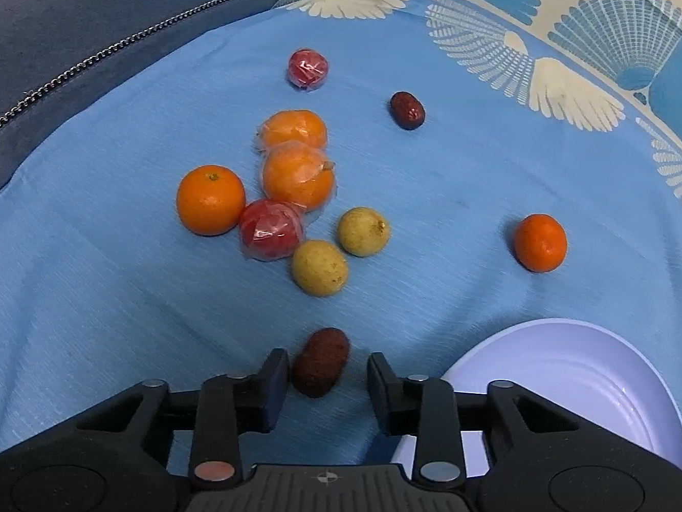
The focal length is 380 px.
How wide is the red fruit seen at (x=270, y=226) where the fingers would close on it? (Unit: mm)
31mm
Which is farther from the spot the photo was taken from, the wrinkled dark red date seen at (x=407, y=110) or the red fruit seen at (x=270, y=226)?
The wrinkled dark red date
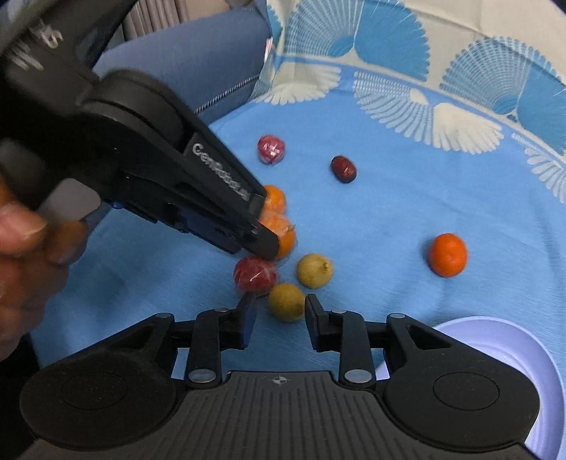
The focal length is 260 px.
How wide is the small yellow fruit seen at (x=315, y=270) where the fingers would close on it? (Unit: mm)
27mm
Which is farther from the spot the photo was taken from, the plate or the orange fruit seen at (x=446, y=253)?
The orange fruit
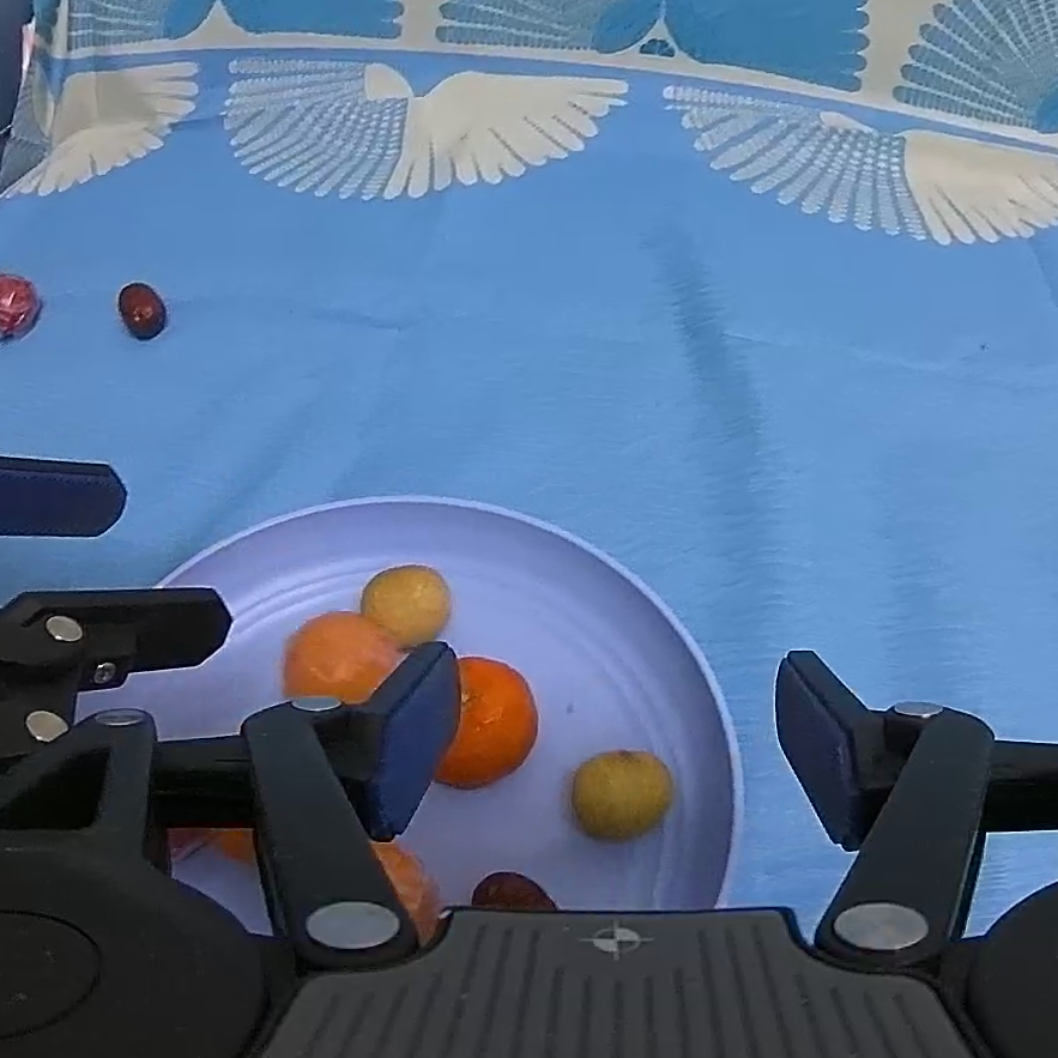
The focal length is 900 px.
How wide is the small yellow-green round fruit seen at (x=623, y=791) where the fingers would close on it? (Unit: mm)
27mm
Which is farther from the spot the photo was taken from, the small yellow-green round fruit seen at (x=623, y=791) or the plate?
The plate
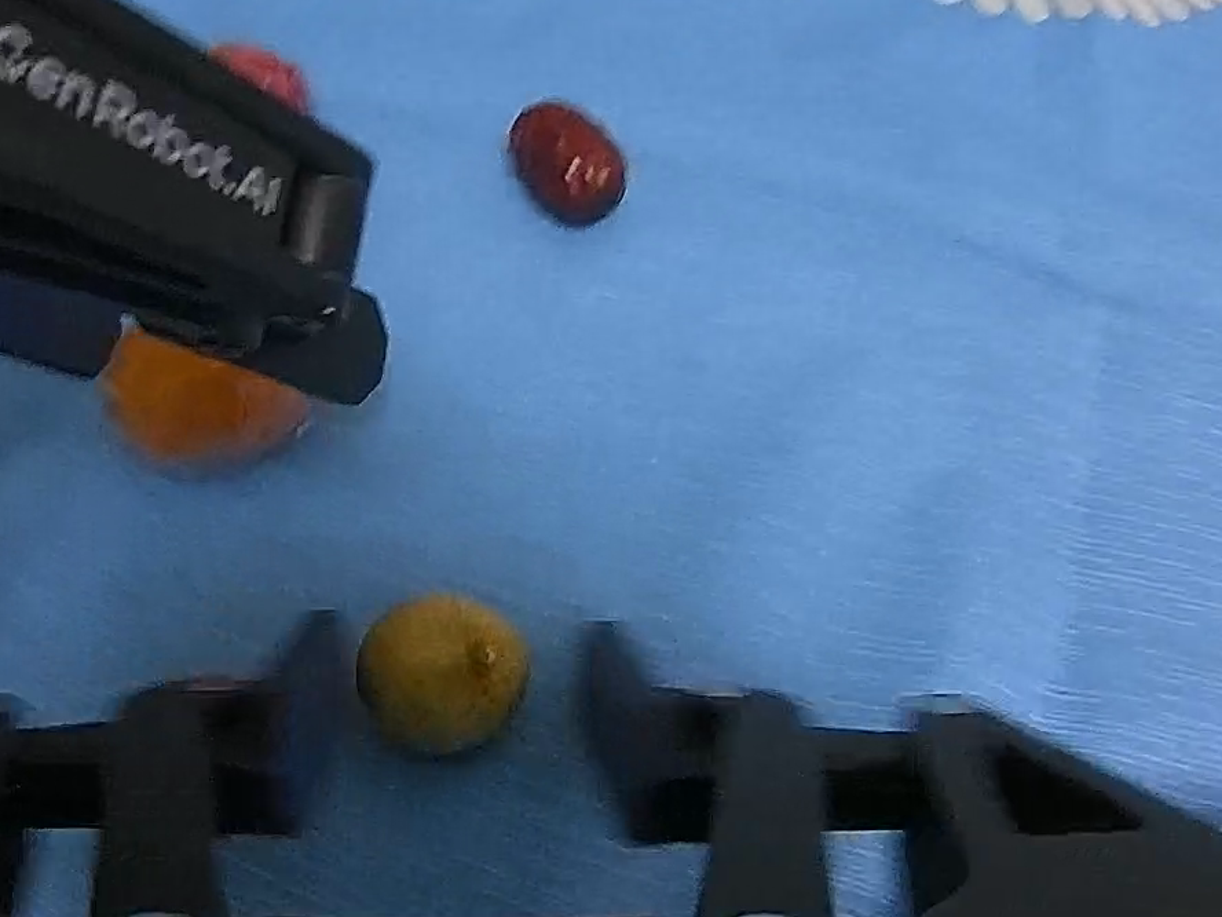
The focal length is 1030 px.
How wide is the small yellow-brown round fruit seen at (x=439, y=660) where the fingers would close on it? (Unit: mm)
26mm
Which is farther from the spot the photo was taken from, the small yellow-brown round fruit seen at (x=439, y=660) or the red fruit seen at (x=569, y=163)?
The red fruit
